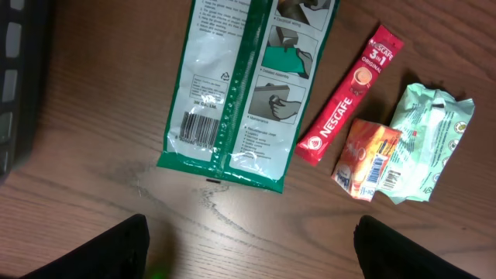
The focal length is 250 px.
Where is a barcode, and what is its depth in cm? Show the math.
Position in the image: (198, 125)
Edges: (181, 125), (216, 135)
Size in the image = √((216 - 181)² + (135 - 125)²) = 36 px
Actual size ≈ 3.7 cm
Depth = focal length × actual size / size in the image = 250 × 3.7 / 36 = 25.7 cm
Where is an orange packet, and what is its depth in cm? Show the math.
Position in the image: (373, 139)
Edges: (350, 195), (378, 124)
Size in the image = √((378 - 350)² + (195 - 124)²) = 76 px
Actual size ≈ 7.2 cm
Depth = focal length × actual size / size in the image = 250 × 7.2 / 76 = 23.7 cm
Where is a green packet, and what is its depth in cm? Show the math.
Position in the image: (431, 118)
Edges: (392, 200), (443, 91)
Size in the image = √((443 - 392)² + (200 - 91)²) = 120 px
Actual size ≈ 12.9 cm
Depth = focal length × actual size / size in the image = 250 × 12.9 / 120 = 26.9 cm
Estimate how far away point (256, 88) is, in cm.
24.6
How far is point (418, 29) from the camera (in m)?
0.259
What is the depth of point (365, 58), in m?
0.253
